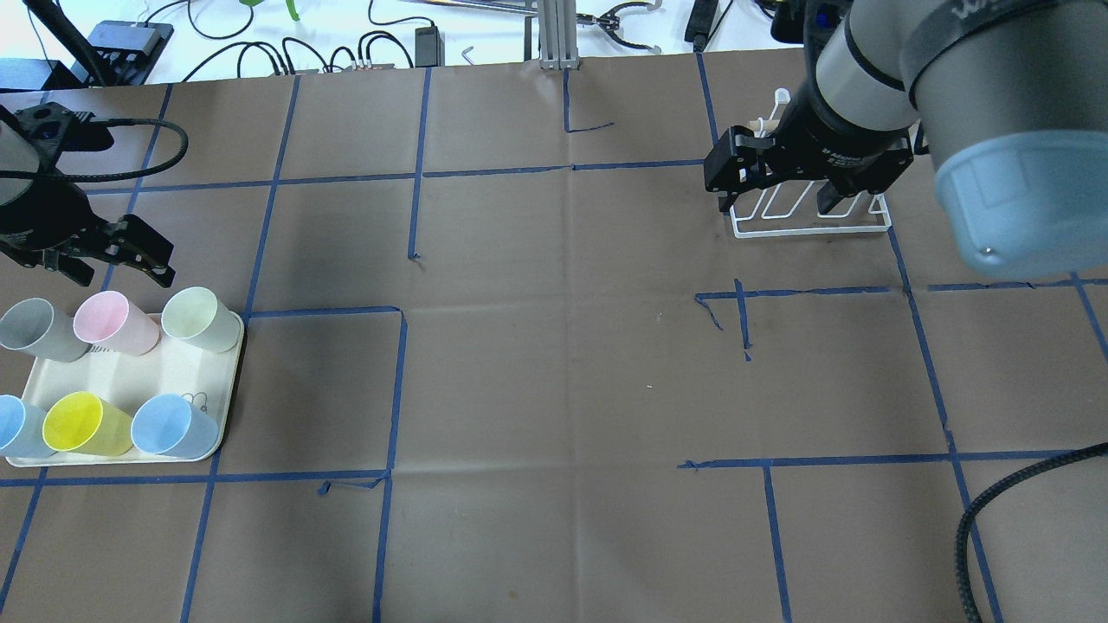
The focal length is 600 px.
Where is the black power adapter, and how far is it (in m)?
(429, 41), 1.216 m
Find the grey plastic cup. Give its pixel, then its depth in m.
(32, 326), 0.856 m
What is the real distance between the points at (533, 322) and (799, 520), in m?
0.429
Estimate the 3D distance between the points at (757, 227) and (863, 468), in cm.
36.9
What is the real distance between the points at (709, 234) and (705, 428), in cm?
29.7
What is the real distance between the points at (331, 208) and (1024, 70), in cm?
92.2
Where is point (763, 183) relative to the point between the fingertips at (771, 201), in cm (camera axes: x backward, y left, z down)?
6.7, 3.0, -0.2
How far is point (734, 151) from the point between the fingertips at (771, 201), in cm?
12.0
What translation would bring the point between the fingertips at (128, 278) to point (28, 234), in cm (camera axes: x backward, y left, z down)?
13.7, -1.1, -3.0
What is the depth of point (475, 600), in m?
0.728
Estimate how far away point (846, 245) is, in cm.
90.0
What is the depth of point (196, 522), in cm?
78.3
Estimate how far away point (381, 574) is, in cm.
74.4
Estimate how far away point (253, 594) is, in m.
0.744
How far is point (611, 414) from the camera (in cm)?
81.2
